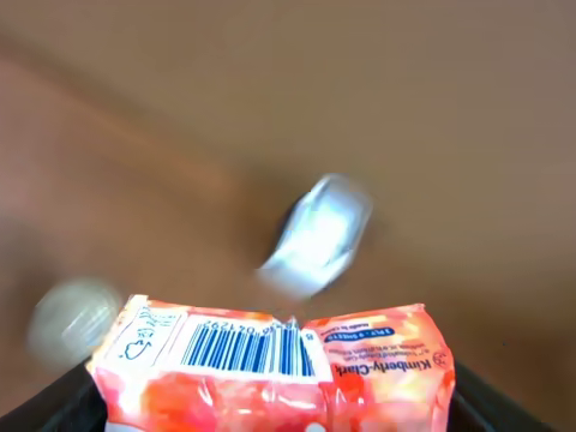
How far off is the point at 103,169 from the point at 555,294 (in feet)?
2.84

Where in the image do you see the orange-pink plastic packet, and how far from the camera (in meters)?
(370, 375), 0.071 meters

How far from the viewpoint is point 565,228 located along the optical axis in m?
0.63

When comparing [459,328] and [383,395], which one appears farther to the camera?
[459,328]

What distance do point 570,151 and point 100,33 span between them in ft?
1.96

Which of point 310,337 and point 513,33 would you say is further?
point 513,33

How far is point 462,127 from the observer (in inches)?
19.46

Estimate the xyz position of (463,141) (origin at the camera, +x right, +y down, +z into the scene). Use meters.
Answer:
(0.226, -0.097, 0.510)

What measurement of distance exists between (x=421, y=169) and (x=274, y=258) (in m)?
0.25

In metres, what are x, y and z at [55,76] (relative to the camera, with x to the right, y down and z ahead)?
(-0.298, -0.180, 0.484)

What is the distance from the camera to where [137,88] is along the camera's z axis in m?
0.50

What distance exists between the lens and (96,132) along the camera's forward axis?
48.1cm

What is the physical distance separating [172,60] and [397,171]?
339mm

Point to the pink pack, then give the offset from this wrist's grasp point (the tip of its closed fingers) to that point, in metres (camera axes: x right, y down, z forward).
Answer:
(273, 372), offset (0.002, -0.006, -0.027)

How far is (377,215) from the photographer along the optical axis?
65.5 centimetres

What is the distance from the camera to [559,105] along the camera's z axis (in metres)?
0.45

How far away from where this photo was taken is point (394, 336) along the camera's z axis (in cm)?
8.0

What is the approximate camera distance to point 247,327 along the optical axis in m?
0.08

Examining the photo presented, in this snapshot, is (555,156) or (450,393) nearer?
(450,393)
